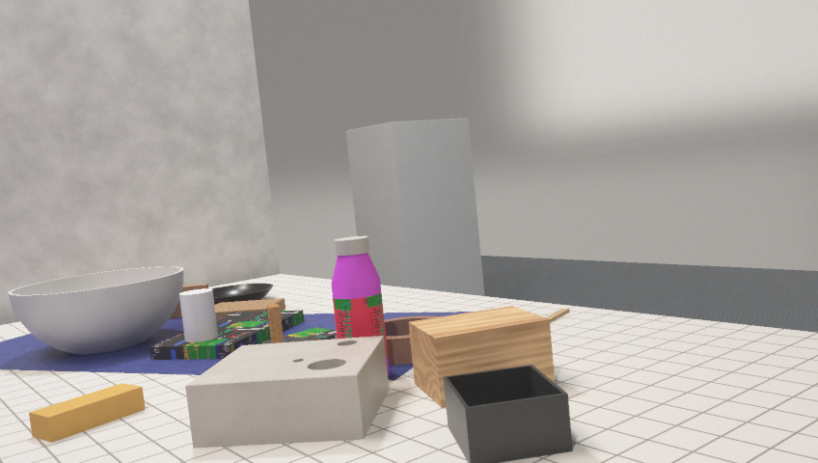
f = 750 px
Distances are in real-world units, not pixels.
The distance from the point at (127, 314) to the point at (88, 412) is 265mm.
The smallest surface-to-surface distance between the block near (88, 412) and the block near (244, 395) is 83mm.
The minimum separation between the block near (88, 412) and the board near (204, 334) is 146mm.
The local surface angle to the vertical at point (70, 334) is 36°.
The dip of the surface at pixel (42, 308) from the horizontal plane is 79°.
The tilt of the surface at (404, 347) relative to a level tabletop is 90°.
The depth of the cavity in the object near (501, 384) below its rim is 33mm.
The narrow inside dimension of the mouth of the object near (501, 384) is 58mm.
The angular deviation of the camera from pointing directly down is 85°.
